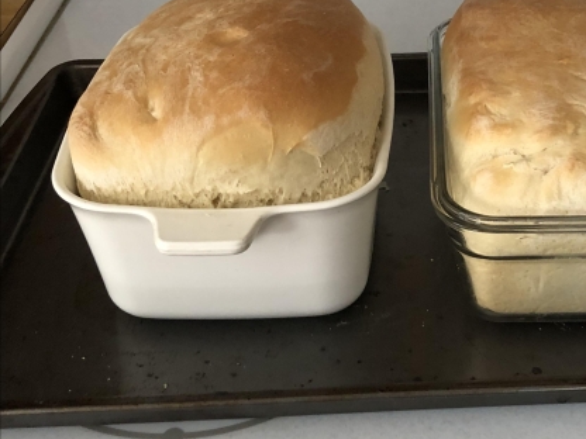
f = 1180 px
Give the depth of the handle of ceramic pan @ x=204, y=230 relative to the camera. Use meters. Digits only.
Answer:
0.449
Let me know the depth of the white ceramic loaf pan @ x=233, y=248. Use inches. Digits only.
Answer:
17.4
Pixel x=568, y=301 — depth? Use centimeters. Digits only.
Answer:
48.3
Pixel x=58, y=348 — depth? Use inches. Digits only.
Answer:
18.9
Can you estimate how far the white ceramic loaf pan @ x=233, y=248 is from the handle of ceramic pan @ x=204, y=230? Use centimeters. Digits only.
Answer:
1.5
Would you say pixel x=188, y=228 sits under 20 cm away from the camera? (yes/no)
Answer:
No
